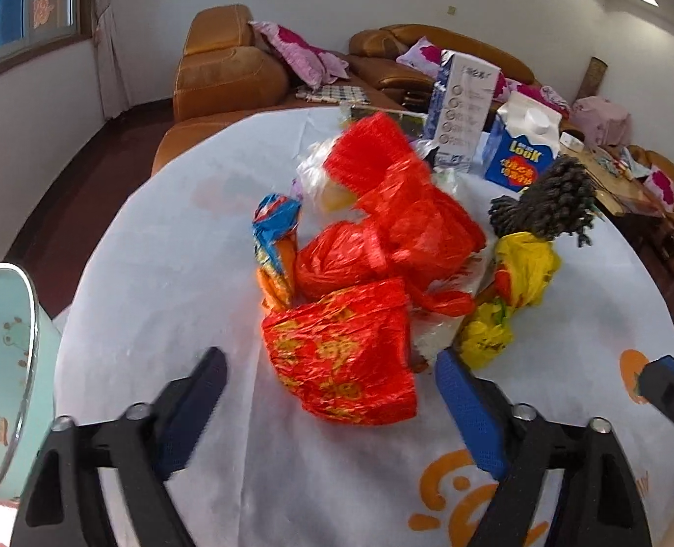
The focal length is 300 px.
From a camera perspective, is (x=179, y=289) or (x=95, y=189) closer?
(x=179, y=289)

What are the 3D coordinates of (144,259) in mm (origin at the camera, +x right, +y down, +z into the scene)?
(-120, -9, 162)

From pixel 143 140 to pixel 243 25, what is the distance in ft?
3.935

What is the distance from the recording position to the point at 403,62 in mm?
1771

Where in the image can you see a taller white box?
(465, 110)

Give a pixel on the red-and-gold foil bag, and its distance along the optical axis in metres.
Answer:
(343, 356), 0.112 metres

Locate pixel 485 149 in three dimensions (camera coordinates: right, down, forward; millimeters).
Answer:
(189, -156, 326)

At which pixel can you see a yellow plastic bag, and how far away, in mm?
(522, 272), 158 mm

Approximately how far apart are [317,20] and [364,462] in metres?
2.731

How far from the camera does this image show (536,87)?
86.51 inches

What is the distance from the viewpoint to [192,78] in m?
0.838

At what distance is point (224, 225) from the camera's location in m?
0.194

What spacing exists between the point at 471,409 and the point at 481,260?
122 millimetres

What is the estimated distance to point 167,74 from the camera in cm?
174.4

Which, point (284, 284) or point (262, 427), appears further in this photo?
point (284, 284)

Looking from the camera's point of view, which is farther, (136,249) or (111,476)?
(136,249)

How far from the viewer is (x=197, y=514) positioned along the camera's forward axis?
8.0 cm

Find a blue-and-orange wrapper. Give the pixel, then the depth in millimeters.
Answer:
(274,237), 158 millimeters

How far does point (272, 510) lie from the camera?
0.088m

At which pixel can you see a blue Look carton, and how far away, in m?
[519, 149], 0.270 m

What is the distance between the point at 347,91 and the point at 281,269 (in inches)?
54.87

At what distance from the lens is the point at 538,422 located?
6.3 centimetres
